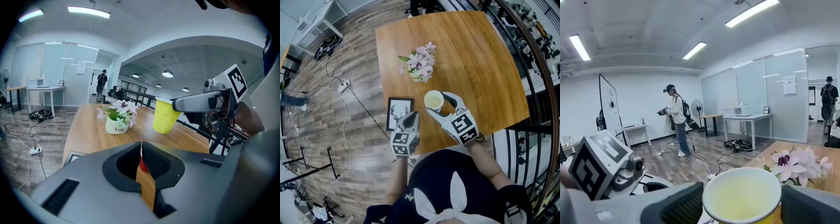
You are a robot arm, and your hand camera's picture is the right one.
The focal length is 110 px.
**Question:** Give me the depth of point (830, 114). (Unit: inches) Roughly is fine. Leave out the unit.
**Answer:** 68

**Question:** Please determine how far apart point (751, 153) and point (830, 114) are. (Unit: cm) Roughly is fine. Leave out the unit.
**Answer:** 262

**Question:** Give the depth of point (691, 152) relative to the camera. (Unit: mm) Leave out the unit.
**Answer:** 2890

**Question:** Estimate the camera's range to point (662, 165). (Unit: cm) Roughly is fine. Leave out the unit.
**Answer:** 239

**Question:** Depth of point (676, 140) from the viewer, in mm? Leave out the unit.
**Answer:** 4291

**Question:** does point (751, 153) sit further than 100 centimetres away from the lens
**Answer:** yes

